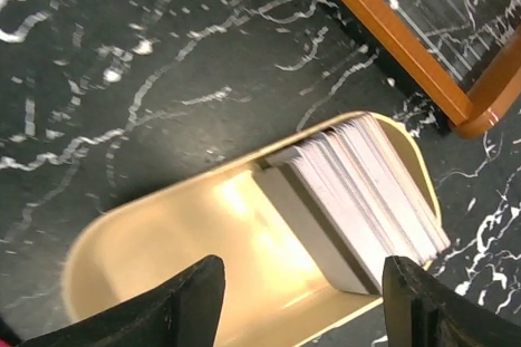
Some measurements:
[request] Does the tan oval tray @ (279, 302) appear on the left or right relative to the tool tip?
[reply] left
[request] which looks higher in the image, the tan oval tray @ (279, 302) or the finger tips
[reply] the finger tips
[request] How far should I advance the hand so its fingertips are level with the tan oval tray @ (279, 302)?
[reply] 0.043 m
